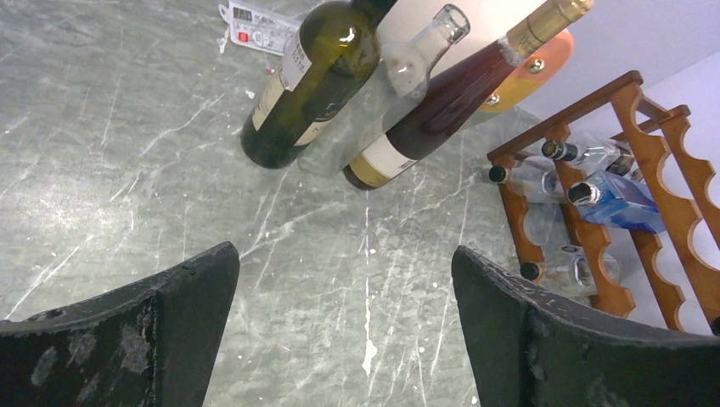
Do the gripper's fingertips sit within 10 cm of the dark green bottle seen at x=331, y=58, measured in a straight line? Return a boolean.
False

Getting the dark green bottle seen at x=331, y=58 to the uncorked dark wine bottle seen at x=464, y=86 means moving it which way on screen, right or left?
right

